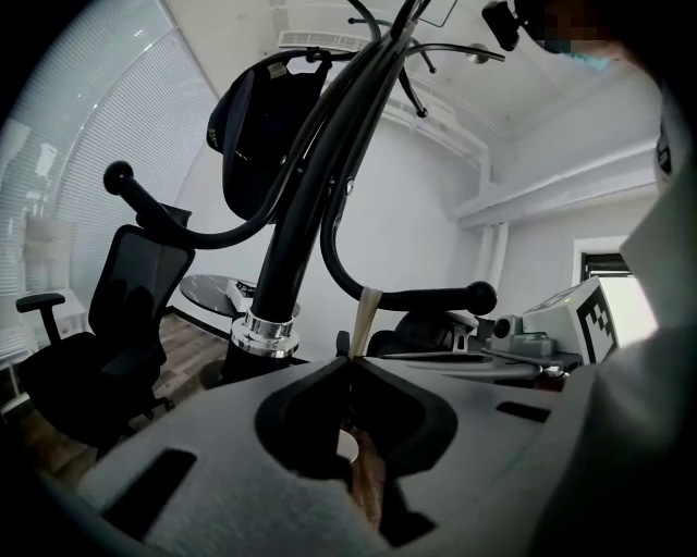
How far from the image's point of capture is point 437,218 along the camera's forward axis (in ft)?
5.223

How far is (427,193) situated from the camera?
1.568 meters

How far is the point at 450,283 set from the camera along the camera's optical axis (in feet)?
5.417

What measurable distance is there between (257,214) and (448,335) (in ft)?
2.096

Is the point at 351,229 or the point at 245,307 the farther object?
the point at 351,229

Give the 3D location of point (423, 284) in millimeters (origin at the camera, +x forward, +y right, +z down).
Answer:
(1605, 761, 84)

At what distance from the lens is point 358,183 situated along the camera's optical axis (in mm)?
1494

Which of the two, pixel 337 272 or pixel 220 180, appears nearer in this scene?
pixel 337 272

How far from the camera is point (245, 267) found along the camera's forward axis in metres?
1.421

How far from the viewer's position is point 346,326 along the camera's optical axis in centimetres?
153.9

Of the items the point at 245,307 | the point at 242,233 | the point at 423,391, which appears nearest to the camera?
the point at 423,391

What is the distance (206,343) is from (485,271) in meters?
2.769

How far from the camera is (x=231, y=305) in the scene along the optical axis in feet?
2.378

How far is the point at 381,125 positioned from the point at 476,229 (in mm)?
1638

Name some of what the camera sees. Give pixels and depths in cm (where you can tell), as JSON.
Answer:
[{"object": "black bag", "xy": [261, 119]}, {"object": "strap", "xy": [366, 317], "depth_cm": 10.8}]

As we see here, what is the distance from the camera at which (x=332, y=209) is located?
0.106m

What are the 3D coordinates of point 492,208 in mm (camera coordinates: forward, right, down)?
(1165, 1323, -629)

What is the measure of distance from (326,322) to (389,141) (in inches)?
80.80
